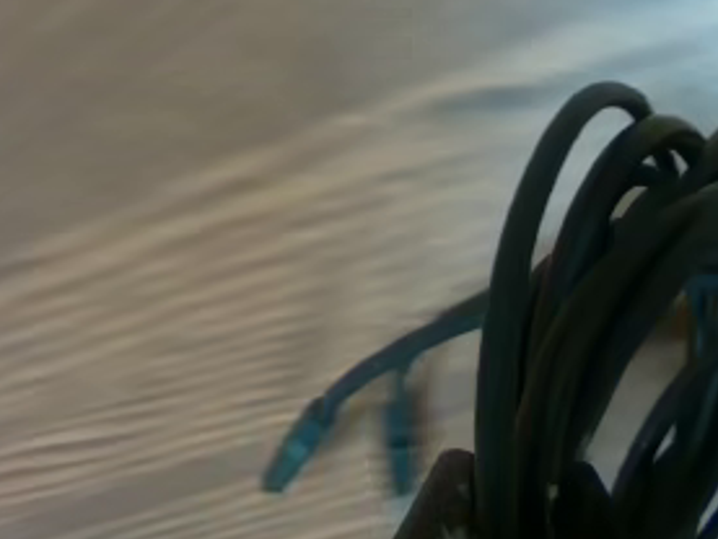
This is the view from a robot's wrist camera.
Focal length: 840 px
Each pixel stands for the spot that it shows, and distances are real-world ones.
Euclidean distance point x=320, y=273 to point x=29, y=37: 0.113 m
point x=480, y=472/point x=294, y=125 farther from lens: point x=294, y=125
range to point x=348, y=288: 0.229 m
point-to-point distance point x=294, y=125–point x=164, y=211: 0.046 m
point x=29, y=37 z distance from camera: 0.264 m
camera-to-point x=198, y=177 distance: 0.245 m
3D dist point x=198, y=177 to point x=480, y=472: 0.173 m
